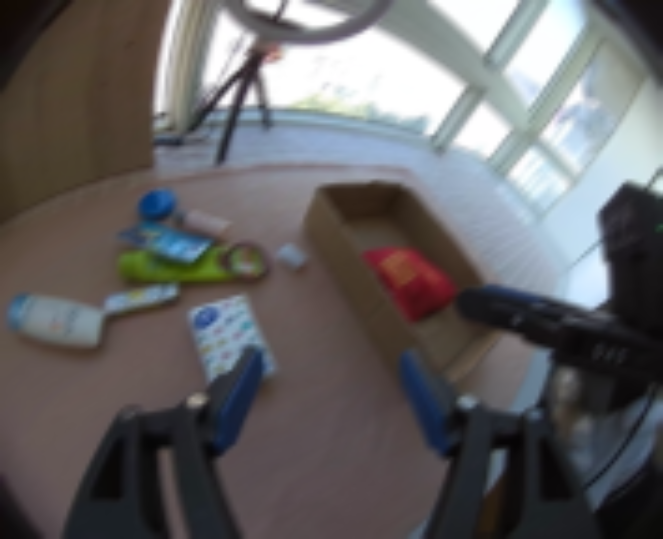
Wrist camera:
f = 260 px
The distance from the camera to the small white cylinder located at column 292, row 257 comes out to 28.6 cm.
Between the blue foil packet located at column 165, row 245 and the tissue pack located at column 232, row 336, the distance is 12.5 cm.
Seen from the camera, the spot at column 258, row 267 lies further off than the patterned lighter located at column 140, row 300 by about 7.8 cm.
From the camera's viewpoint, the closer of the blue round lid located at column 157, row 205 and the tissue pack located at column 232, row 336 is the tissue pack.
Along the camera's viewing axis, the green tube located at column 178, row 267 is 22.2 cm out.
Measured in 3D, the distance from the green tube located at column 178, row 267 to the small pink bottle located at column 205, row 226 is 6.2 cm.
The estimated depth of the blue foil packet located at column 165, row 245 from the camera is 22.0 cm.
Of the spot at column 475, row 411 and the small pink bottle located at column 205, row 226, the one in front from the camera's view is the spot at column 475, row 411.
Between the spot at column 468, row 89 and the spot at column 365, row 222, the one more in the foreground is the spot at column 365, row 222.
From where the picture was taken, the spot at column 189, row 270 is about 22.6 cm away.
